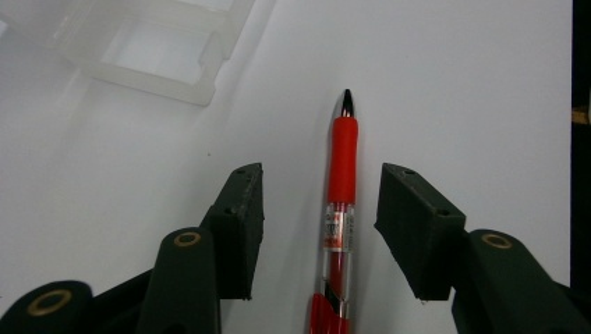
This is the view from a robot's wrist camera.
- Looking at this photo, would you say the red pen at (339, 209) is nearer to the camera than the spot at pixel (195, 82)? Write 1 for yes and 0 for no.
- 1
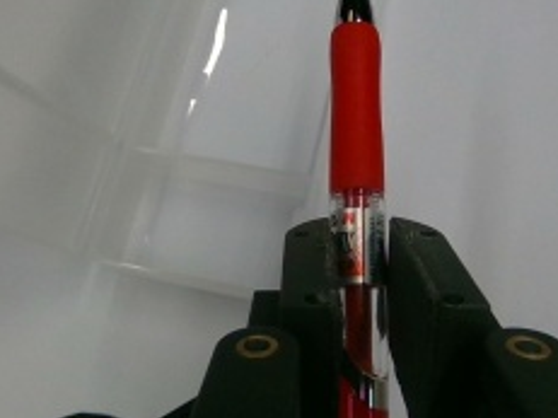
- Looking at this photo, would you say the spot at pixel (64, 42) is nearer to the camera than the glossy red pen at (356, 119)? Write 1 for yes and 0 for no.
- 0
